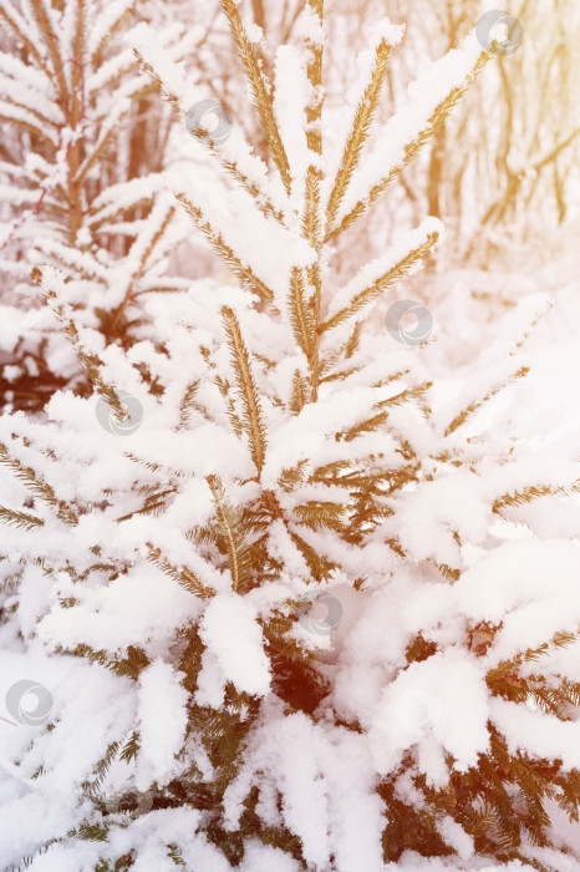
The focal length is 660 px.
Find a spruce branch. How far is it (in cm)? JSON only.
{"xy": [359, 133], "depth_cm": 79.6}
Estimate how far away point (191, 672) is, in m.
0.837
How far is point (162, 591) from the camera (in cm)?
84.8
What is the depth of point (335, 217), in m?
0.906
